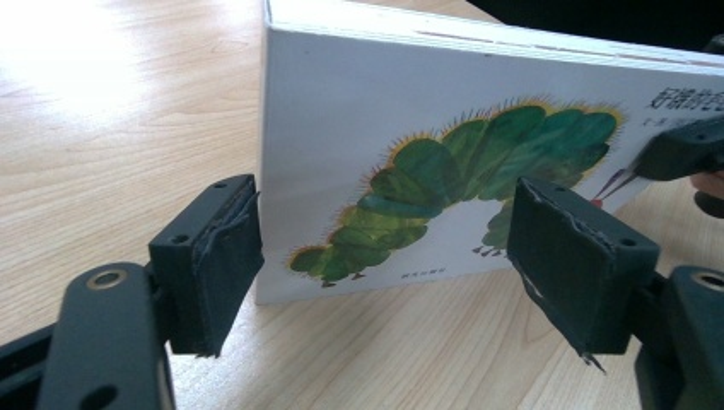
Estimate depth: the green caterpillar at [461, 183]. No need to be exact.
Approx. 134 millimetres
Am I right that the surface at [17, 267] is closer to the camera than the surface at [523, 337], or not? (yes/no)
Yes
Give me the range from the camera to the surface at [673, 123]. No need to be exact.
Approx. 140 millimetres
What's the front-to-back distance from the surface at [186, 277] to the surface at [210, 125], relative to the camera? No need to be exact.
Approx. 158 millimetres
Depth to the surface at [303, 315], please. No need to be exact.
Approx. 169 millimetres
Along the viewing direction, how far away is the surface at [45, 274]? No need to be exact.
Approx. 153 millimetres
